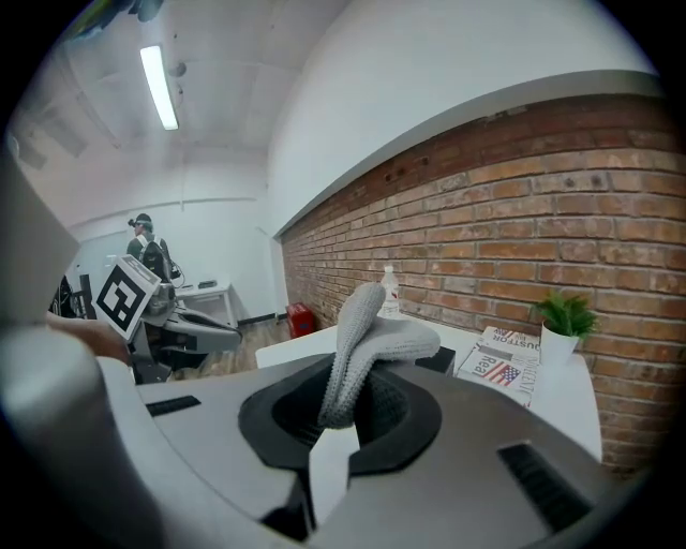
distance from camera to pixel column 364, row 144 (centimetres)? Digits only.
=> 56.9
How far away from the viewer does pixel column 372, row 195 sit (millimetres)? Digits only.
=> 779
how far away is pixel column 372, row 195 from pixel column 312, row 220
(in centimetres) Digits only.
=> 78.8
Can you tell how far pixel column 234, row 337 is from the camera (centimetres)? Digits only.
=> 18.8
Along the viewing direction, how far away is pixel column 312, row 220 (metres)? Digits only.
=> 1.428
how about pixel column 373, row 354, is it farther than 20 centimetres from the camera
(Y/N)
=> N
